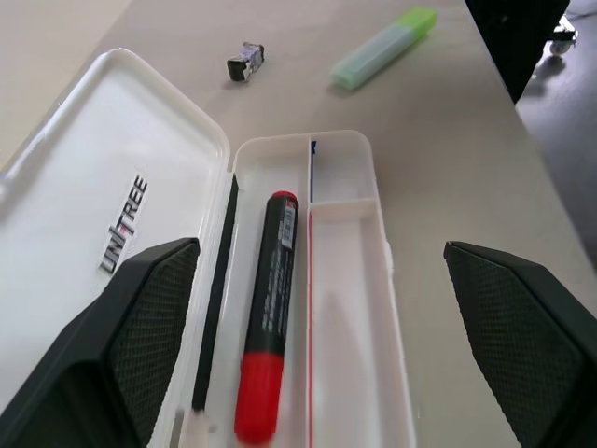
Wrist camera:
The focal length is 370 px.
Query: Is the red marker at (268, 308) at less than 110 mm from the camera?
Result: Nope
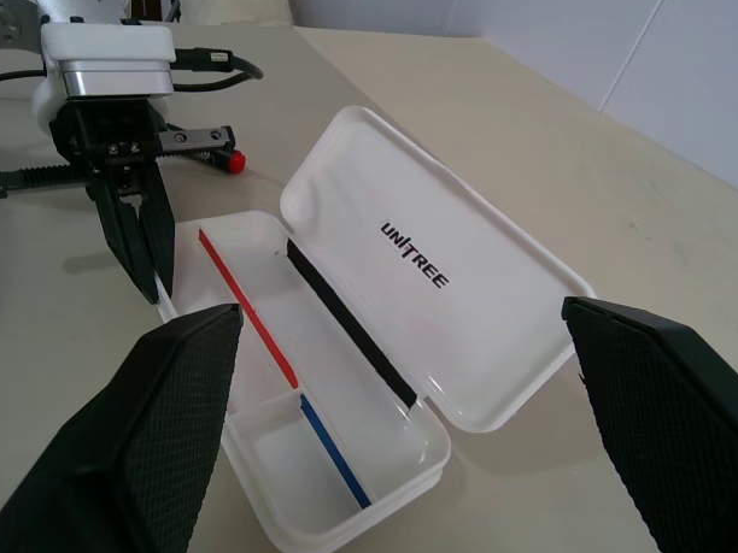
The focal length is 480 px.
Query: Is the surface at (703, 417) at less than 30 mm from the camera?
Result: Nope
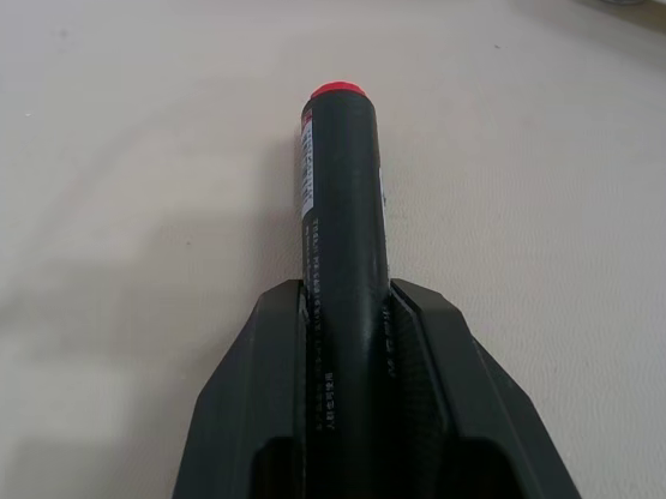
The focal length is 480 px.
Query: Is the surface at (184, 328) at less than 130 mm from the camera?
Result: Yep
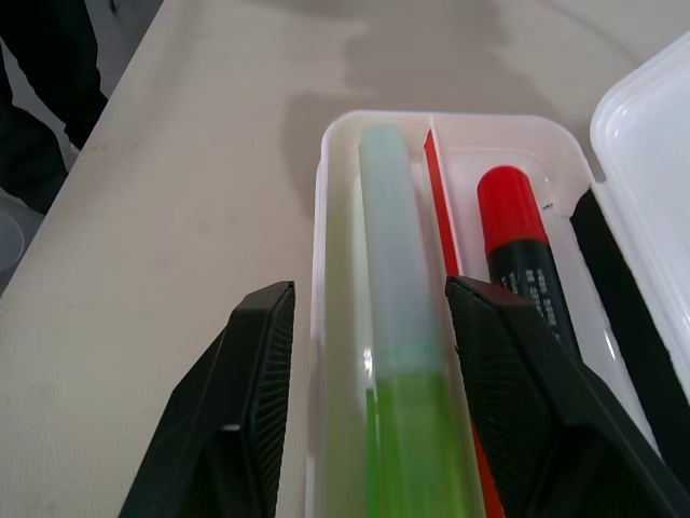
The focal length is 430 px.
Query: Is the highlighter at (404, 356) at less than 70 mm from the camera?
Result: Nope
